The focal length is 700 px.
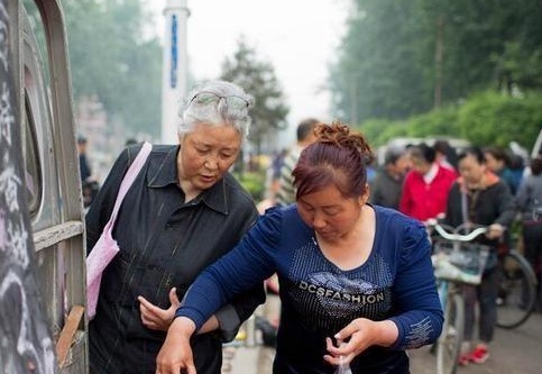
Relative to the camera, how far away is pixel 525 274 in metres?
7.35

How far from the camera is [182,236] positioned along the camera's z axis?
8.13 feet

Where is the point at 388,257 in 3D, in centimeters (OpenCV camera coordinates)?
(38, 23, 224)

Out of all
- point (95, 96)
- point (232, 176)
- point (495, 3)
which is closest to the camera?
point (232, 176)

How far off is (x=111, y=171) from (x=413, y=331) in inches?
49.4

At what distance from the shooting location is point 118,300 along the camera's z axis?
250 cm

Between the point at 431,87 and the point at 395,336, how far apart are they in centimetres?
3562

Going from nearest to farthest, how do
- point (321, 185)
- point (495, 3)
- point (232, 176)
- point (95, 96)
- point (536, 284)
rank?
1. point (321, 185)
2. point (232, 176)
3. point (536, 284)
4. point (495, 3)
5. point (95, 96)

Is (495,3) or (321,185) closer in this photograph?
(321,185)

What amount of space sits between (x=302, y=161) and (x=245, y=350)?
13.6 ft

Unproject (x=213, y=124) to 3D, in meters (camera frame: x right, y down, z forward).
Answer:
(-0.20, -0.21, 2.37)

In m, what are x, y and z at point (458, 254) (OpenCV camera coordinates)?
(1.56, 0.56, 5.79)

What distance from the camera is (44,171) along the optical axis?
2.20 m

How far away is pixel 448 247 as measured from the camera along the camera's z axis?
19.6ft

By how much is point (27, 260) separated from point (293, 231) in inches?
40.0

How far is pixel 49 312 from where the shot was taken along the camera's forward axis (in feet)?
7.01

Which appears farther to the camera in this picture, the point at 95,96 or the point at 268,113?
the point at 95,96

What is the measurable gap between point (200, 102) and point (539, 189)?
6.69 metres

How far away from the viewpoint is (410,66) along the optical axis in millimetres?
43177

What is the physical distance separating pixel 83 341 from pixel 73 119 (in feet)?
2.43

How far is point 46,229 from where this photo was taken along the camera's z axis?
6.83 ft

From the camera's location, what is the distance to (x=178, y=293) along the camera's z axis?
244cm
